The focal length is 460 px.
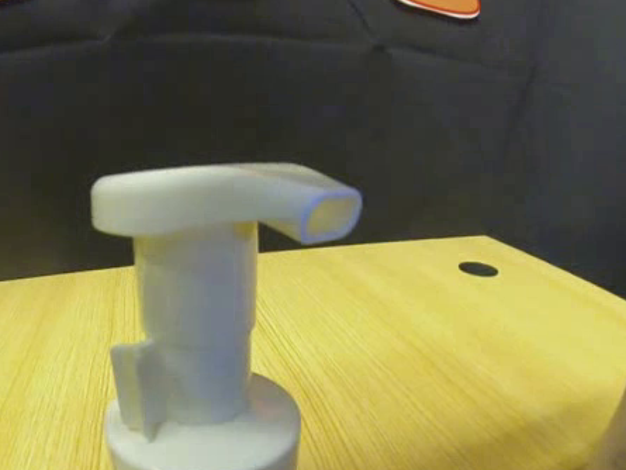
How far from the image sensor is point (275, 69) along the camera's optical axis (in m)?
0.505

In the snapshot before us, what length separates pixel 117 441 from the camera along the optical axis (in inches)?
3.25

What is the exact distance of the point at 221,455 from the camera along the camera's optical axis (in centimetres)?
8.2

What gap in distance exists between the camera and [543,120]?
684 mm

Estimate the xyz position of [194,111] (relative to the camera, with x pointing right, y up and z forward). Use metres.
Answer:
(-0.127, 0.164, 0.487)

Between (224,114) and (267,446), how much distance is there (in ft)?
1.555

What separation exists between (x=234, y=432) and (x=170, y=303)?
0.037 metres

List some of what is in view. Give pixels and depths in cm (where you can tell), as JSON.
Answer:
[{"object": "white pump bottle", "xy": [204, 452], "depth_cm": 8.2}, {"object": "wooden tabletop", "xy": [438, 382]}]

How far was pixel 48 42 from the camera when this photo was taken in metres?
0.395

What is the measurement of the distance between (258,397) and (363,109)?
0.522m

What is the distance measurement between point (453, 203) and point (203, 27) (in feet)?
1.433

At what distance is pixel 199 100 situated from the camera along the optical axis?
48.5 cm

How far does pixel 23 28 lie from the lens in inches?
14.84

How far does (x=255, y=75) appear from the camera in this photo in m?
0.499

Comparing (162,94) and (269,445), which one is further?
(162,94)

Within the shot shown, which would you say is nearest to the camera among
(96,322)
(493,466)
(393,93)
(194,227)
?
(194,227)

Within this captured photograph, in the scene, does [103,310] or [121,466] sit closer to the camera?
[121,466]

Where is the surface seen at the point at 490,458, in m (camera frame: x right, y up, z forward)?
(0.126, -0.155, 0.247)
